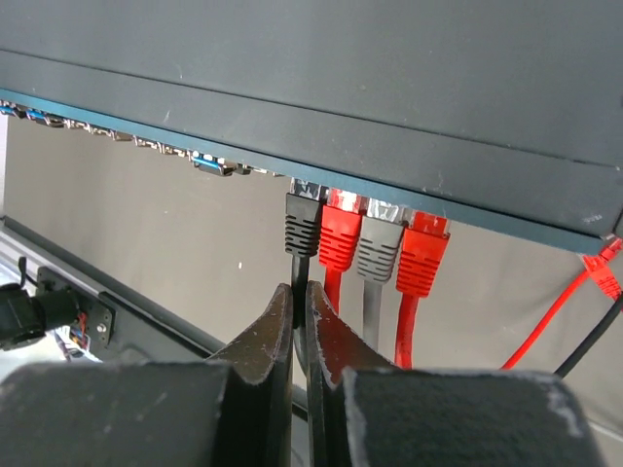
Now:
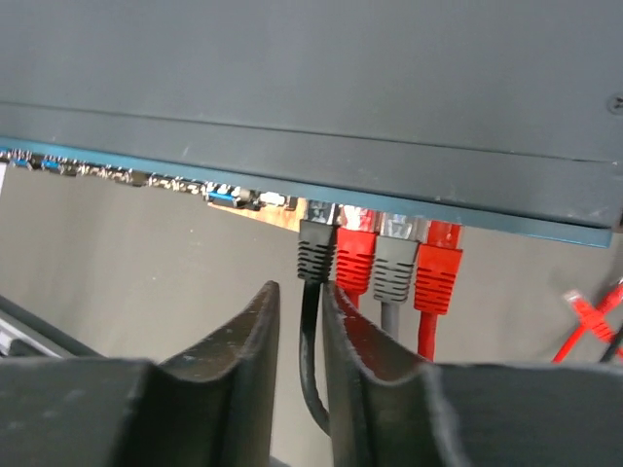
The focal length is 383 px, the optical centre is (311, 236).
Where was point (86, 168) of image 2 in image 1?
[71, 122]
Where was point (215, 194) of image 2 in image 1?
[201, 160]
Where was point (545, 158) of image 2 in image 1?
[544, 155]
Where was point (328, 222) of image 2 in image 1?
[315, 197]
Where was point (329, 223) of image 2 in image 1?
[316, 199]
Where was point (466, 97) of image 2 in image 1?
[465, 78]
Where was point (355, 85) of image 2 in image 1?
[345, 54]
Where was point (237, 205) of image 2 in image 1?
[223, 173]
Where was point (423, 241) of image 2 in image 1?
[410, 225]
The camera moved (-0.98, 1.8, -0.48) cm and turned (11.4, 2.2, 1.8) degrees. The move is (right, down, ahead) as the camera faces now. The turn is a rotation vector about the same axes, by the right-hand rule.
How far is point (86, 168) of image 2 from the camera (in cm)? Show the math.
Same point in image 1: (71, 122)
Lens distortion: small
Corrected for the turn = (71, 122) rotated by (-11.4, -2.2, -1.8) degrees = (57, 207)
Shift in y = 207 - 168 = 39 px
Pixels from centre = 207 - 236 = -29 px
Depth = (focal length * move down - pixels from centre * move ahead) / shift = (383 * 1.8 - (-29) * (-0.48)) / 39 = (689.4 - 13.92) / 39 = 675.48 / 39 = 17.3 cm
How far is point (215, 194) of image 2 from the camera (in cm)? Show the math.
Same point in image 1: (201, 160)
Lens distortion: small
Corrected for the turn = (201, 160) rotated by (-11.4, -2.2, -1.8) degrees = (186, 240)
Shift in y = 240 - 194 = 46 px
Pixels from centre = 240 - 236 = 4 px
Depth = (focal length * move down - pixels from centre * move ahead) / shift = (383 * 1.8 - 4 * (-0.48)) / 46 = (689.4 - (-1.92)) / 46 = 691.32 / 46 = 15.0 cm
